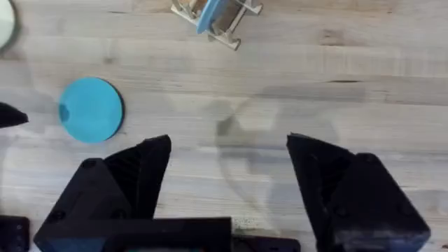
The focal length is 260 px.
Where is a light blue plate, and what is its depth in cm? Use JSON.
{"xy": [91, 106], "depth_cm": 45.1}
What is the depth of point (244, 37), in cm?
43.2
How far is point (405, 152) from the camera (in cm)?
42.5
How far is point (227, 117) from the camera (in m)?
0.442
